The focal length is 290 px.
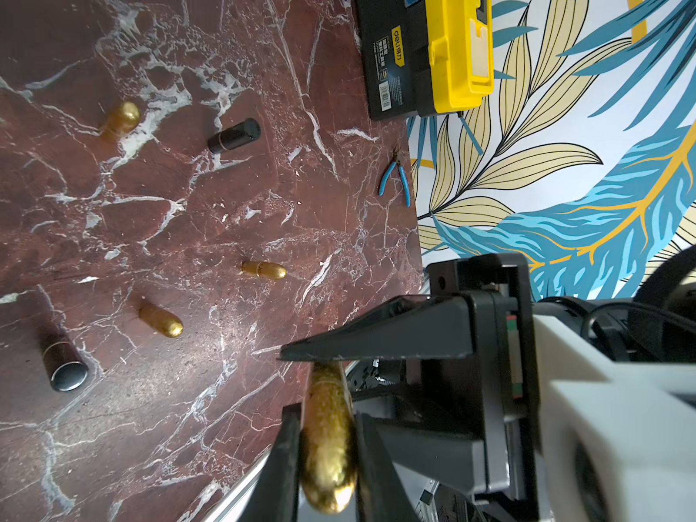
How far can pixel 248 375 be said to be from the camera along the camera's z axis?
381mm

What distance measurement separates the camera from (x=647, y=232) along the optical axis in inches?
21.92

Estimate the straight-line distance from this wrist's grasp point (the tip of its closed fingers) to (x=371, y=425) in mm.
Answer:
17

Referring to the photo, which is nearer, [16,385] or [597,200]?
[16,385]

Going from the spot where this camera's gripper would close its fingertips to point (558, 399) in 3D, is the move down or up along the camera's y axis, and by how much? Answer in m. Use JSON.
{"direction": "up", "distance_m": 0.021}

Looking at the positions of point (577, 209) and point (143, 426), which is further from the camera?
point (577, 209)

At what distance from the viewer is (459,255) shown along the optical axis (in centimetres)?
77.9

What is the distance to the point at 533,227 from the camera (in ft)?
2.156

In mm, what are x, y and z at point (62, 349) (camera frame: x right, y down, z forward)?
(-211, 61, 200)

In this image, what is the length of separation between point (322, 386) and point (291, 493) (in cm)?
3.9

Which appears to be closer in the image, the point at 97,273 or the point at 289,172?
the point at 97,273

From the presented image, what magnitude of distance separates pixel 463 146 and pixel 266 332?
576 mm

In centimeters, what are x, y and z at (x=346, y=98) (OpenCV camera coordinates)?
(-0.4, -26.6, 51.2)

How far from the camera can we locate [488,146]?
2.142 ft

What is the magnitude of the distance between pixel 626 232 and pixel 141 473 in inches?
32.09

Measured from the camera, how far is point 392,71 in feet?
1.670

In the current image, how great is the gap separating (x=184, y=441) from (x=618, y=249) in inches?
30.41

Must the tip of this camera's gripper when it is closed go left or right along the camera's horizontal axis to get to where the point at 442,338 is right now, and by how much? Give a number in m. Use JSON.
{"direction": "right", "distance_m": 0.044}

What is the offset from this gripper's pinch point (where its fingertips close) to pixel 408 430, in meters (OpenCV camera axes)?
(0.030, 0.012, 0.022)

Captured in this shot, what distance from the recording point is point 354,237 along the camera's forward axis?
0.549 meters

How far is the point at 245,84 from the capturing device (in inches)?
14.06

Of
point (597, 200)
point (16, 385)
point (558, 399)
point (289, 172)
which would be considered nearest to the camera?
point (558, 399)

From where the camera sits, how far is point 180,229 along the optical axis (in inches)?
11.99

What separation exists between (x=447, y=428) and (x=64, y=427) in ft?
1.044

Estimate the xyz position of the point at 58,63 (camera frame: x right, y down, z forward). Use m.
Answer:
(-0.239, -0.153, 0.223)

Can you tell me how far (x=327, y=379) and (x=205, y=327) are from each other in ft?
0.908

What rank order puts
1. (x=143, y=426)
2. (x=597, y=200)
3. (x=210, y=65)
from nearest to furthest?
(x=143, y=426) < (x=210, y=65) < (x=597, y=200)
